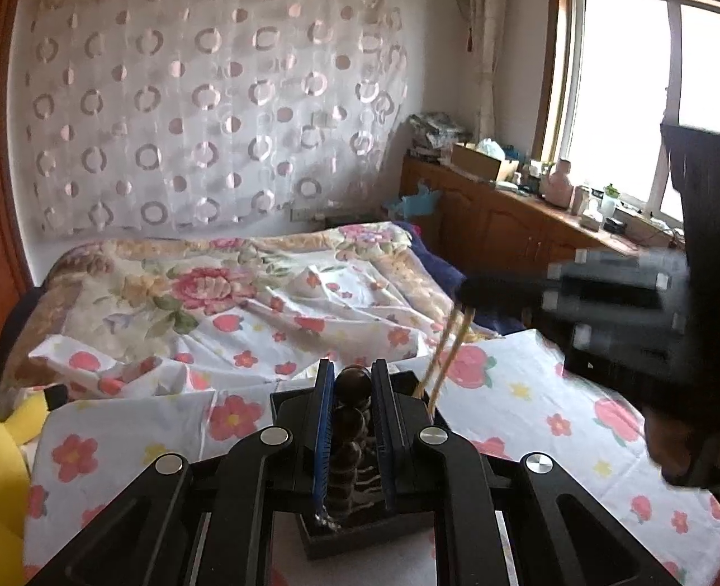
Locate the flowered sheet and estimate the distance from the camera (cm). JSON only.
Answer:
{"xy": [539, 396], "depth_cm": 35.8}

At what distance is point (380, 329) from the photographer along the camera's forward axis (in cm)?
76.2

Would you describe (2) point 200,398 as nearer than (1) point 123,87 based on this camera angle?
Yes

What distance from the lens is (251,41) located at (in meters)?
1.380

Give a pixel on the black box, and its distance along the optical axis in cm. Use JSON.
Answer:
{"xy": [354, 539], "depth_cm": 17.9}

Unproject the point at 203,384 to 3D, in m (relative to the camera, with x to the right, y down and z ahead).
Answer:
(-0.278, 0.164, 0.552)

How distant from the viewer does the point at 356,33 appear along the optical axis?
1570 millimetres

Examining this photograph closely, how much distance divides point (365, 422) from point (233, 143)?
1884mm

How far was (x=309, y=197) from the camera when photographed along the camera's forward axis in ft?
6.615

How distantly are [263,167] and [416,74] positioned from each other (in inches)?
44.88

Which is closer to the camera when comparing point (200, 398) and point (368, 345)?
point (200, 398)

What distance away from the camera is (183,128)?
1.476 metres

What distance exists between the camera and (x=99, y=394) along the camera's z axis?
0.452 metres

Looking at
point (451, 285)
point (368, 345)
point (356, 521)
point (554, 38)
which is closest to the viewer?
point (356, 521)

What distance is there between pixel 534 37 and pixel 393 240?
158.1 centimetres

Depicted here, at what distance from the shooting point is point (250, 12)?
128.0 centimetres

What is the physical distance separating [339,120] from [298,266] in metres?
1.173

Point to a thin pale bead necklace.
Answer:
(450, 357)

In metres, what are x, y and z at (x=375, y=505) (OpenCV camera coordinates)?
(0.012, 0.163, 0.228)

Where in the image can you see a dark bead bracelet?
(347, 435)

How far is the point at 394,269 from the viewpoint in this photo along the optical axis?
116.8 centimetres
